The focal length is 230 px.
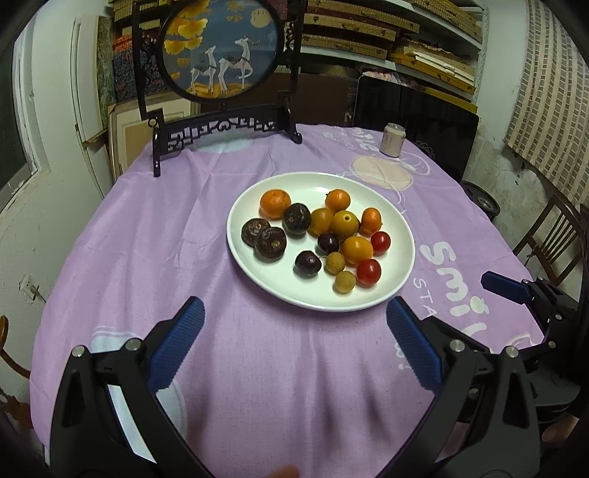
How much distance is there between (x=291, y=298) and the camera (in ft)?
0.70

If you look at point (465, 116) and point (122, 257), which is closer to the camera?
point (122, 257)

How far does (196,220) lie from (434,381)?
33.8 centimetres

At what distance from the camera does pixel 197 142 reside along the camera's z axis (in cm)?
51.1

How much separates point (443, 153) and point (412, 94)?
0.50m

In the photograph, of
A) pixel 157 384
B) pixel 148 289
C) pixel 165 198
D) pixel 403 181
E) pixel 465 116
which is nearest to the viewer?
pixel 157 384

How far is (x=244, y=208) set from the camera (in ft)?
1.04

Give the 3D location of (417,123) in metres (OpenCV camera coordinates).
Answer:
(0.769, -0.686, 1.140)

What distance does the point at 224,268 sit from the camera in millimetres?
255

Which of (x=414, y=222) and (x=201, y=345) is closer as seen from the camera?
(x=201, y=345)

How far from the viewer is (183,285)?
9.54 inches

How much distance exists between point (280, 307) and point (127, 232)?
0.894 feet

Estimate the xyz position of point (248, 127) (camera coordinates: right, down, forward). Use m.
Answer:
(-0.124, -0.286, 0.555)

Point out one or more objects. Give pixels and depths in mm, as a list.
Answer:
- plate (399,228): 316 mm

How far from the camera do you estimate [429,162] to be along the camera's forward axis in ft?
1.92

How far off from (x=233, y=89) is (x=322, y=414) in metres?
0.62

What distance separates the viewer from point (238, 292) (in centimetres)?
24.7

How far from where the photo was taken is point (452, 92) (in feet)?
3.49
